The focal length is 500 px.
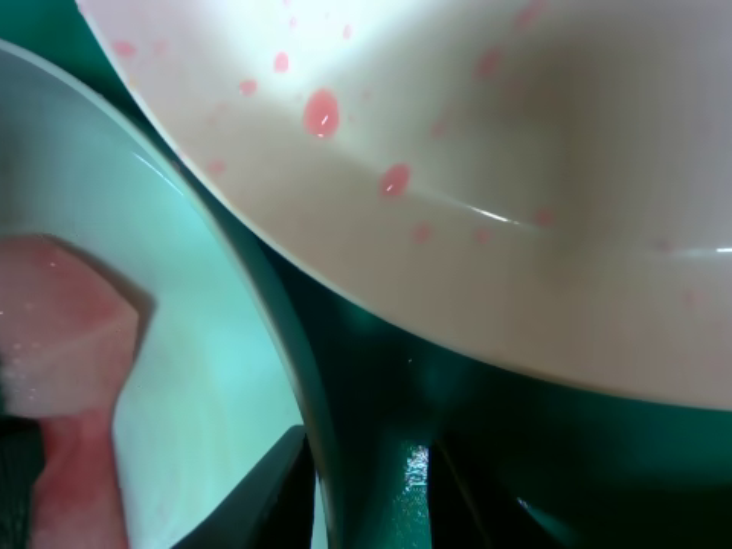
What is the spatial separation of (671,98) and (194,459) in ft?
0.39

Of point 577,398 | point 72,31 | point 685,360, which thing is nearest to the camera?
point 685,360

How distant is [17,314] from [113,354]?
21 millimetres

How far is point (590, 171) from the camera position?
77 millimetres

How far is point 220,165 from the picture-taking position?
3.24 inches

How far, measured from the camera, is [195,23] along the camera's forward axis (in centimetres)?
8.8

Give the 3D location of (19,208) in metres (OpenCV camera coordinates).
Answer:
(-0.087, -0.017, 0.124)

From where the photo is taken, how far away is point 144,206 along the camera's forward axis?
109 mm

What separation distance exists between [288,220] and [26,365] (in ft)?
0.22

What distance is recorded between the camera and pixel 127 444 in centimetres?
12.5

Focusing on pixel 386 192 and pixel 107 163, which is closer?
pixel 386 192

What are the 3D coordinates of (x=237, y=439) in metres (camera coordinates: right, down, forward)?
(-0.029, 0.037, 0.111)

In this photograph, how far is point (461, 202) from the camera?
0.09 m

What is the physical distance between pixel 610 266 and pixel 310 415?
0.06m

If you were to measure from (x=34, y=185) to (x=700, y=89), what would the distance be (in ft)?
0.45

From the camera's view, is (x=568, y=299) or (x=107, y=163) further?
(x=107, y=163)

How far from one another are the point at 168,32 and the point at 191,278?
0.05m

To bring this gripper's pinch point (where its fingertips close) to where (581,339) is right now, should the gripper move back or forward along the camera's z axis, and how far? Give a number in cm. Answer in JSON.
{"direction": "back", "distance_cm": 2.4}

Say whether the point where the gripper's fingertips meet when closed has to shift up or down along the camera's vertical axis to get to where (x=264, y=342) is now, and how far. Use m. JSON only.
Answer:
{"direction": "up", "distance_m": 0.020}

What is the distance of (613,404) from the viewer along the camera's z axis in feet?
0.28

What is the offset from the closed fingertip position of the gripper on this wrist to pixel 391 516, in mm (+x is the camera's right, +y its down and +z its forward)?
(5, 16, 9)

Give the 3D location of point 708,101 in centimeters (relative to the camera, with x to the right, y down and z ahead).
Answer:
(4.9, -2.5, 6.9)

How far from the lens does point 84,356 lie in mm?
110

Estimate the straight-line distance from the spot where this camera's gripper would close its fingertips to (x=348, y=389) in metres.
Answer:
0.01

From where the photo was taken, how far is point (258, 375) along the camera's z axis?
0.348ft

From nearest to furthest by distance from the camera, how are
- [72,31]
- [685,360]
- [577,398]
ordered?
[685,360]
[577,398]
[72,31]

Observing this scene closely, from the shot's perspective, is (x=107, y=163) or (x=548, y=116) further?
(x=107, y=163)
